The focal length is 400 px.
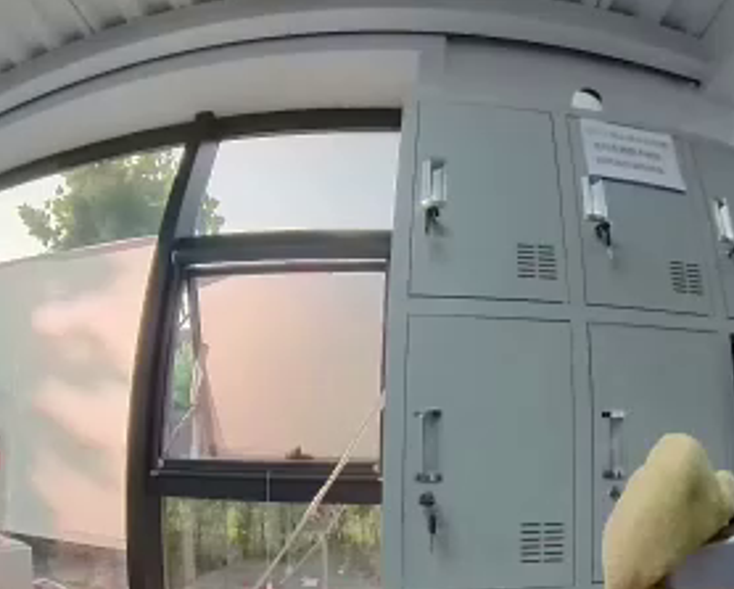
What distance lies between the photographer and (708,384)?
50.6cm

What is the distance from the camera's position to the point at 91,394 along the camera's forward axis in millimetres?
1489

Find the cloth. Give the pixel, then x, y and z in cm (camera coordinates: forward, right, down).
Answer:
(682, 521), at (11.2, 12.9, 8.9)

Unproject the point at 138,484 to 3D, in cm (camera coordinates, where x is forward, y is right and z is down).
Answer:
(125.8, -83.7, 61.4)

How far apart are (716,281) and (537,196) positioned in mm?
376

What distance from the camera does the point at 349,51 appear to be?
1.507m

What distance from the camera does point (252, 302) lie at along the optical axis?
1.563 m

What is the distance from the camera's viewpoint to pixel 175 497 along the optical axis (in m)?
1.277

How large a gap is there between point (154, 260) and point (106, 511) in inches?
38.08

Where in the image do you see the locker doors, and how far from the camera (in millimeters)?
(495, 402), 552 millimeters

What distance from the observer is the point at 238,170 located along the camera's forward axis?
1.784m

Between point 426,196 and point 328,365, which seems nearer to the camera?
point 426,196

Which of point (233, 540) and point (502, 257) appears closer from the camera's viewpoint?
point (502, 257)

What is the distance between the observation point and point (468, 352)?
0.587 metres

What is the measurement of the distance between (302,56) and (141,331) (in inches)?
46.46

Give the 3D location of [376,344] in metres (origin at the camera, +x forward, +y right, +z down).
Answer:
(1.415, 0.030, 0.174)

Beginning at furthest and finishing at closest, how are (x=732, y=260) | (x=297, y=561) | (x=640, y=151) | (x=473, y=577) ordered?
(x=297, y=561) > (x=640, y=151) > (x=732, y=260) > (x=473, y=577)

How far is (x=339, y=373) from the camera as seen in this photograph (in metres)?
1.403

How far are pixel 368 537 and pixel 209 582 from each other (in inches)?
25.60
